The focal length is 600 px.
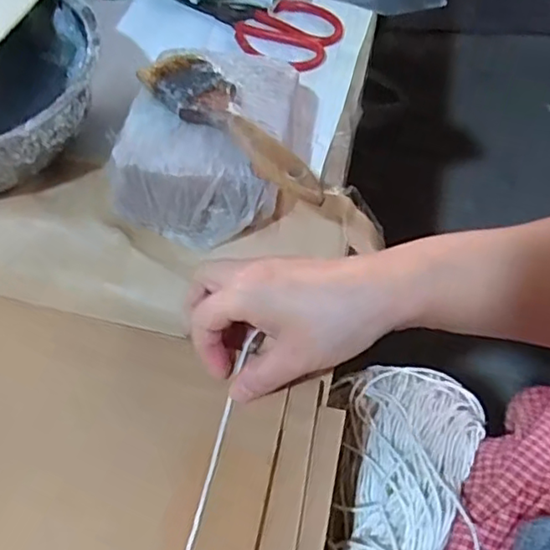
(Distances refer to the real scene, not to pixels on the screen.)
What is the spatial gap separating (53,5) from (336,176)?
0.276 m

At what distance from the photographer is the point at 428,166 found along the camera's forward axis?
1.421 meters

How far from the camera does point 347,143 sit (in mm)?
492

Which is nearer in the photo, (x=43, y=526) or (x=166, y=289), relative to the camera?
(x=43, y=526)

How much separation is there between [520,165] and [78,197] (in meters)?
1.247

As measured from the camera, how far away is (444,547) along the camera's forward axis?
1.223ft

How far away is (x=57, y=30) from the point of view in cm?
49.8

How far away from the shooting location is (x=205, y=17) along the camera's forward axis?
59.3 cm

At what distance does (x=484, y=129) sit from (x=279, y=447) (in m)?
1.355

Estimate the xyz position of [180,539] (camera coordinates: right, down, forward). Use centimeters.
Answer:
(-5.0, 13.9, 31.7)

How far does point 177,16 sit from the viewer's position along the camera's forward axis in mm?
597

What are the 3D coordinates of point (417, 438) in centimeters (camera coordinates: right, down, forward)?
(9.7, 11.1, 41.5)

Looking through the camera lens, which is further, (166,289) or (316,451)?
(166,289)

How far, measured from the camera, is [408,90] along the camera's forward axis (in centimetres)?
153.9

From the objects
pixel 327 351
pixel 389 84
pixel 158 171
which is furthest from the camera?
pixel 389 84

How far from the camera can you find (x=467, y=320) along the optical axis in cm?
32.4

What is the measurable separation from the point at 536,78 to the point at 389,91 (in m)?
0.418

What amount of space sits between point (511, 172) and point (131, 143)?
48.59 inches

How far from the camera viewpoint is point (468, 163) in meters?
1.439

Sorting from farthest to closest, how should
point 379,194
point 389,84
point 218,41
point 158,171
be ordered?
point 389,84 → point 379,194 → point 218,41 → point 158,171

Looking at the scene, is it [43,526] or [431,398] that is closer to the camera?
[43,526]

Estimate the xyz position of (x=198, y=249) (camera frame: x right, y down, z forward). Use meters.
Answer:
(-0.054, -0.018, 0.428)

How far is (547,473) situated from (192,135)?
32.2 centimetres
